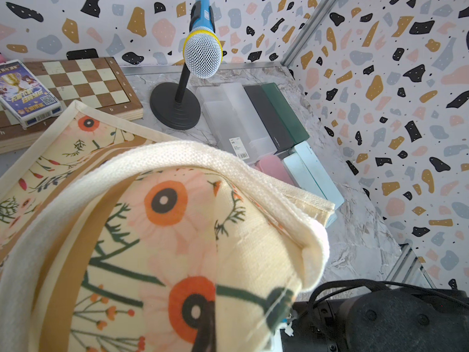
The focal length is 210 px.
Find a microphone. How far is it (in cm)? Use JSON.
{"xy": [201, 51], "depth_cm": 26.7}
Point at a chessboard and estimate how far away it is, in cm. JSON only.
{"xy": [91, 81], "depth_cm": 38.0}
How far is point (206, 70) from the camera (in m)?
0.280
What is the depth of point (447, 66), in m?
0.515
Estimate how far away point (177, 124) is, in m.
0.452
